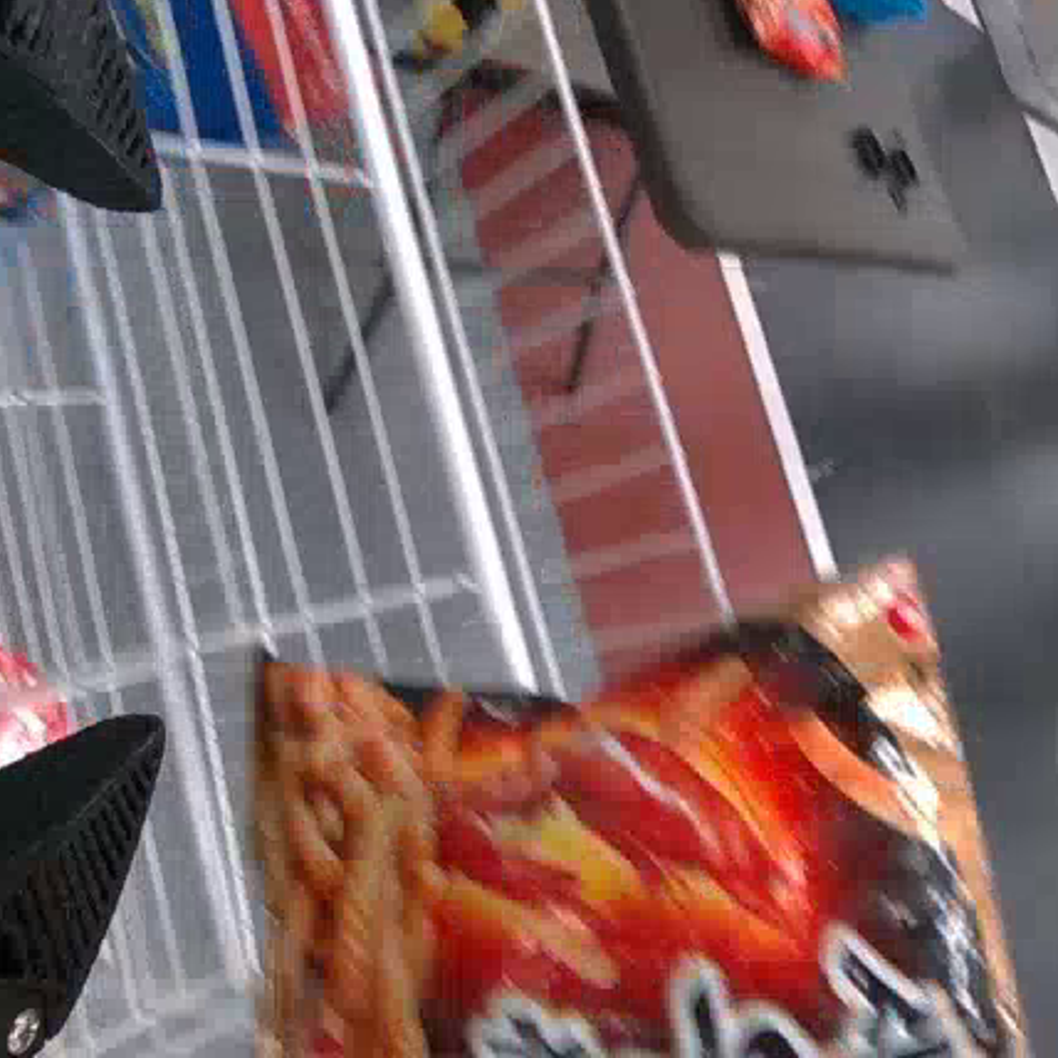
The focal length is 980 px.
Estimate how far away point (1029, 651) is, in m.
3.245
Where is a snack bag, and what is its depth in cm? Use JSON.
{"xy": [619, 861], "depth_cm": 23.1}
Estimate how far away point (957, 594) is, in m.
2.991
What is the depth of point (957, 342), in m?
3.552
